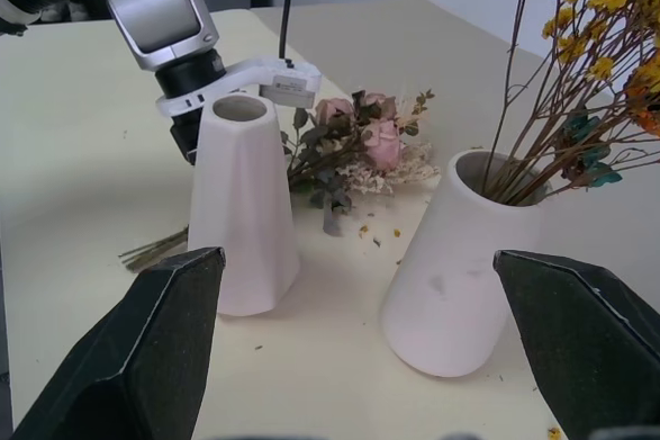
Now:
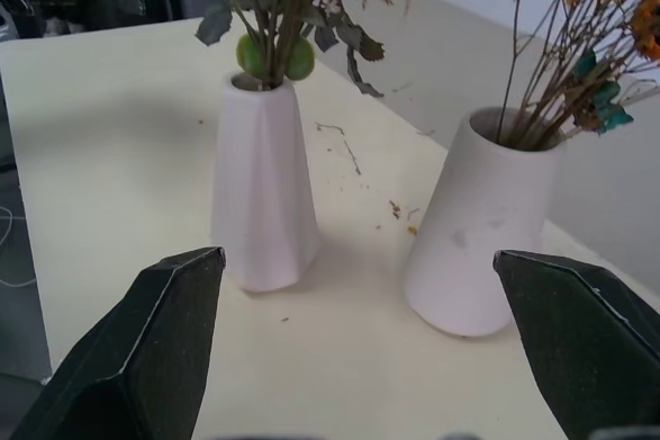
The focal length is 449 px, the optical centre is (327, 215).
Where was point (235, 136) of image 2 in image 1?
[214, 164]
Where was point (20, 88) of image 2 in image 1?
[7, 78]
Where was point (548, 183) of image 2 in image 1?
[530, 237]
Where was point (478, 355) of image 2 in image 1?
[450, 396]
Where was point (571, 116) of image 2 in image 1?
[560, 169]
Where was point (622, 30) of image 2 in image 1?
[615, 97]
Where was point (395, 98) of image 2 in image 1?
hidden
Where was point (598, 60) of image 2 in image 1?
[590, 118]
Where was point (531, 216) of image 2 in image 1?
hidden
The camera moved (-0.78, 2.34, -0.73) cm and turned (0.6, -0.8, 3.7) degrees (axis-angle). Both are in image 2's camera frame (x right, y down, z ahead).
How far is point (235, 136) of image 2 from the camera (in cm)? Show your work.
Same point in image 1: (214, 164)
Lens distortion: small
Without the rotation = (214, 164) rotated by (-0.6, 0.8, -3.7) degrees = (218, 176)
Disparity in y = 176 − 136 = 40 px
Pixels from centre = 176 − 215 = -39 px
Depth = (focal length × move down − pixels from centre × move ahead) / disparity = (449 × 2.34 − (-39) × (-0.73)) / 40 = (1050.66 − 28.47) / 40 = 1022.19 / 40 = 25.6 cm
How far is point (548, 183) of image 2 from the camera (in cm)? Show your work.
Same point in image 1: (530, 237)
Lens distortion: small
Without the rotation = (530, 237) rotated by (-0.6, 0.8, -3.7) degrees = (539, 228)
Disparity in y = 228 − 183 = 45 px
Pixels from centre = 228 − 215 = 13 px
Depth = (focal length × move down − pixels from centre × move ahead) / disparity = (449 × 2.34 − 13 × (-0.73)) / 45 = (1050.66 − (-9.49)) / 45 = 1060.15 / 45 = 23.6 cm
